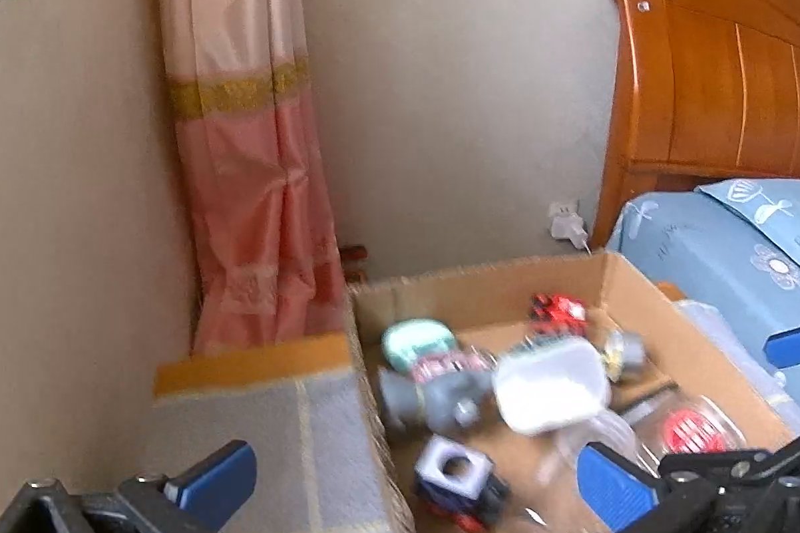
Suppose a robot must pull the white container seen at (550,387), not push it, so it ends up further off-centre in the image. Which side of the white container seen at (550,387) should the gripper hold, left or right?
right
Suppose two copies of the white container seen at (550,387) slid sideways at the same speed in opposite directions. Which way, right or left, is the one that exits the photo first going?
right
